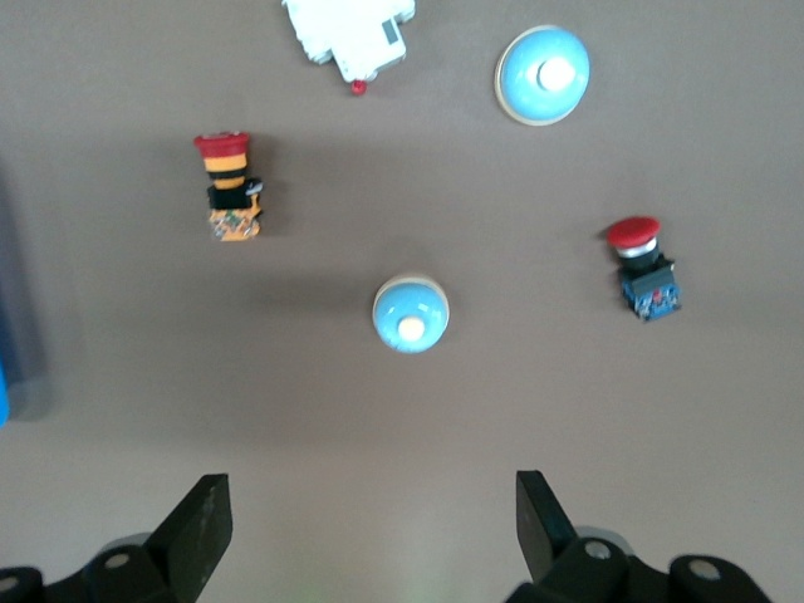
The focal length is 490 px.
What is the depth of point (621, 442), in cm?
46.4
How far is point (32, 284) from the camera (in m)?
0.414
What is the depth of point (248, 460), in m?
0.480
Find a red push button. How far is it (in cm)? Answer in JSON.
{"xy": [643, 268], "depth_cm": 37.4}
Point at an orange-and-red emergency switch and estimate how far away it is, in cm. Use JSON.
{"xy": [226, 186], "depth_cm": 35.5}
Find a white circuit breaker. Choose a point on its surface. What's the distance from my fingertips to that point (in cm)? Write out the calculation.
Where the fingertips would meet: pixel (372, 480), depth ≈ 16.4 cm
White circuit breaker: pixel (348, 34), depth ≈ 31.1 cm
Forward = object depth − fingertip depth = 31.1 − 16.4 = 14.7 cm
Right of the fingertips ≈ -2.5 cm
Down from the fingertips ≈ -23.3 cm
Total distance = √(forward² + right² + down²) = √(14.7² + (-2.5)² + (-23.3)²) = 27.7 cm
